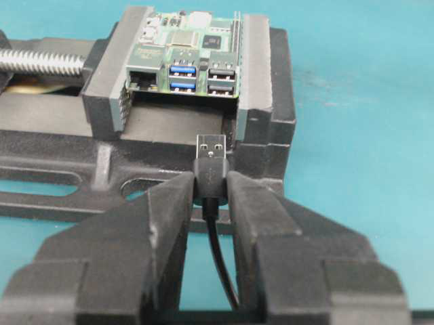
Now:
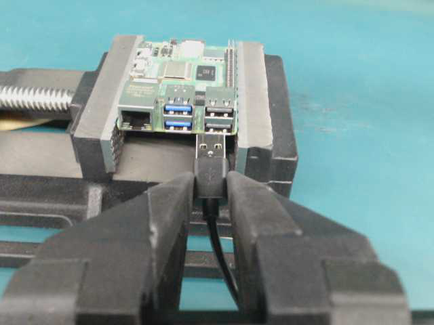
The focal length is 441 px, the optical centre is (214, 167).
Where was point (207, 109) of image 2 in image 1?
[210, 71]
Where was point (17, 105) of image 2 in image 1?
[33, 68]
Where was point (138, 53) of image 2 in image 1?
[148, 22]
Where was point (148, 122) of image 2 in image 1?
[155, 83]
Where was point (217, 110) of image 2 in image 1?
[219, 72]
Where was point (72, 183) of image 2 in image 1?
[82, 142]
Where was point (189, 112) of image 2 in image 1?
[193, 74]
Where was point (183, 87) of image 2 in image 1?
[188, 50]
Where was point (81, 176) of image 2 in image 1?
[91, 135]
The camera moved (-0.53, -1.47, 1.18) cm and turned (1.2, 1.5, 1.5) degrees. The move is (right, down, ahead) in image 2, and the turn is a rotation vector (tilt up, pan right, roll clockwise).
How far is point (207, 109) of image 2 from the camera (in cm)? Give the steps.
Same point in image 1: (210, 71)
Lens distortion: small
Corrected for the turn = (210, 71) rotated by (-1.2, -1.5, -1.5) degrees = (196, 81)
Shift in y = 81 - 109 = -28 px
Pixels from centre = 81 - 167 = -86 px
Depth = (focal length * move down - pixels from centre * move ahead) / shift = (441 * (-1.47) - (-86) * 1.18) / (-28) = (-648.27 - (-101.48)) / (-28) = -546.79 / (-28) = 19.5 cm
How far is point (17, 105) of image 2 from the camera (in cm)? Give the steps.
Same point in image 1: (33, 68)
Lens distortion: small
Corrected for the turn = (33, 68) rotated by (-1.2, -1.5, -1.5) degrees = (18, 82)
Shift in y = 82 - 105 = -23 px
Pixels from centre = 82 - 167 = -85 px
Depth = (focal length * move down - pixels from centre * move ahead) / shift = (441 * (-1.47) - (-85) * 1.18) / (-23) = (-648.27 - (-100.3)) / (-23) = -547.97 / (-23) = 23.8 cm
